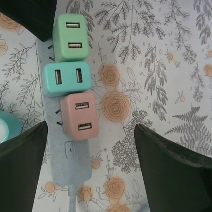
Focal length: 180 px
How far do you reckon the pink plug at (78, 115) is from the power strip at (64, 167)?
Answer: 72 mm.
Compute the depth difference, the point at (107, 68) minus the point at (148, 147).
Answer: 129 mm.
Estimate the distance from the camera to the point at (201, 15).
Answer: 291 mm.
